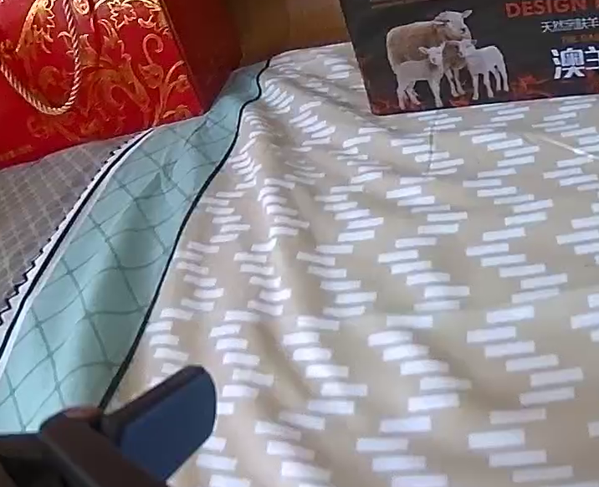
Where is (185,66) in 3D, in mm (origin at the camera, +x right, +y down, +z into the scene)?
(-78, -115, 396)

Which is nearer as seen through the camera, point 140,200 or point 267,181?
point 267,181

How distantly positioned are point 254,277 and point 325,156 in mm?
85

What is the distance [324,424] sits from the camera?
0.189 m

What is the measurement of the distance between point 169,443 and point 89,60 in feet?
1.154

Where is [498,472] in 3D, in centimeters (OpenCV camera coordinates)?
(5.2, 6.3, 15.5)

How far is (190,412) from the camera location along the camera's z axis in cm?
12.5

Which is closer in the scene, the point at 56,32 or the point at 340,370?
the point at 340,370

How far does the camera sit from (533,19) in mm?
263

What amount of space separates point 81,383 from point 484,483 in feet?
0.492

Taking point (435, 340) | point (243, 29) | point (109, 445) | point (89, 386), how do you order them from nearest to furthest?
point (109, 445) < point (435, 340) < point (89, 386) < point (243, 29)

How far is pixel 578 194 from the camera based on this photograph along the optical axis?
224 millimetres

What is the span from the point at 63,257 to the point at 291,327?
149 millimetres

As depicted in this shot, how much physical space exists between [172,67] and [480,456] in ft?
1.062

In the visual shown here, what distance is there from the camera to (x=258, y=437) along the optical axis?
0.626ft

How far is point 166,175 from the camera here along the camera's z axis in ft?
1.146

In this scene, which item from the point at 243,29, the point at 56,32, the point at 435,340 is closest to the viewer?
the point at 435,340

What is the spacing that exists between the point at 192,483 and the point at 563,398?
0.118 meters

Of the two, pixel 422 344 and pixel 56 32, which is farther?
pixel 56 32

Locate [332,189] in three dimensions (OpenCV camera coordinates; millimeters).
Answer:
(15, -24, 283)

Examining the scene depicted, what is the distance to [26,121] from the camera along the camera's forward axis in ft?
1.452

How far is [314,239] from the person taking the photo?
258mm

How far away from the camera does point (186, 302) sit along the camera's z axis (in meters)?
0.256
